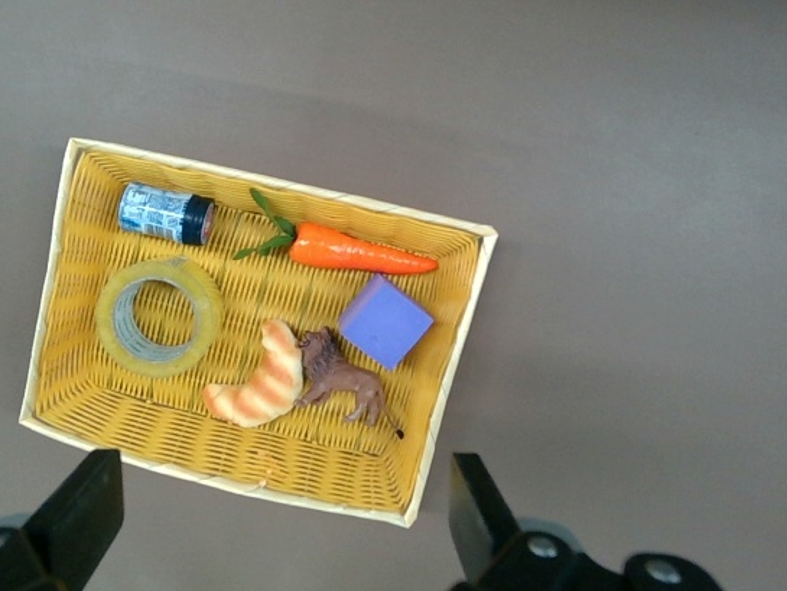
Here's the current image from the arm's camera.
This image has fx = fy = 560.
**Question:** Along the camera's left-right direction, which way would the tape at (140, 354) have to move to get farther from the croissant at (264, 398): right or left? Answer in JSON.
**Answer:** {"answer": "left"}

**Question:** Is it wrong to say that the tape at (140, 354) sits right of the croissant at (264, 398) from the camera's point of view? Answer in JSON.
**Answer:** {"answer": "yes"}

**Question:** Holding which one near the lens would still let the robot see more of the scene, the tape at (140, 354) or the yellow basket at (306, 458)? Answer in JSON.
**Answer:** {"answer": "the tape"}

